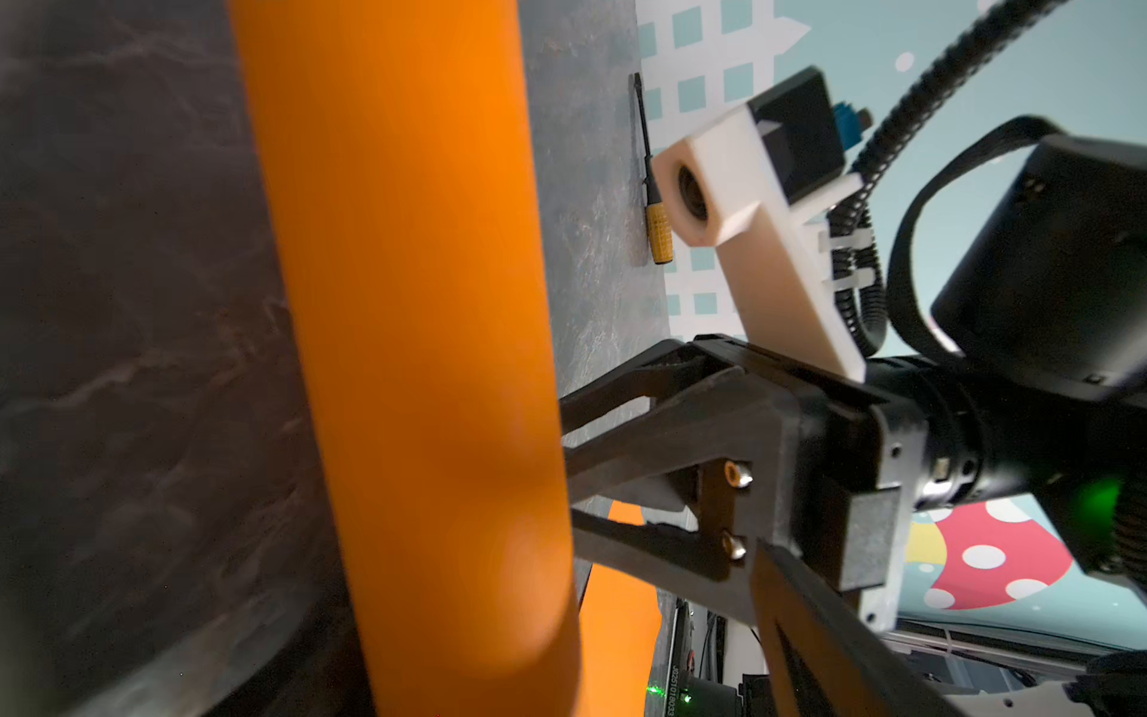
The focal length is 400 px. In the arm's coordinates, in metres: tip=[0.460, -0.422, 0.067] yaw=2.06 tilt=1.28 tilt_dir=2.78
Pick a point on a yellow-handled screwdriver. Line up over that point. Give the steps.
Yellow-handled screwdriver: at (659, 240)
Where the gripper would land: (421, 554)
Error right in the picture ≈ 0.268 m
Error up in the picture ≈ 0.211 m
Picture right, in the arm's axes = (cos(yaw), sin(yaw)) = (cos(2.06), sin(2.06)) = (-0.470, 0.883)
Picture up, in the arm's axes = (-sin(yaw), cos(yaw)) = (-0.883, -0.470)
Move = error right * picture right + error up * picture up = 0.268 * (-0.470, 0.883) + 0.211 * (-0.883, -0.470) = (-0.312, 0.137) m
New position = tip + move = (0.460, -0.422) + (-0.312, 0.137) = (0.148, -0.285) m
Distance to move = sqrt((-0.312)^2 + 0.137^2) = 0.341 m
Already lined up (within 0.02 m)? 0.341 >= 0.02, so no
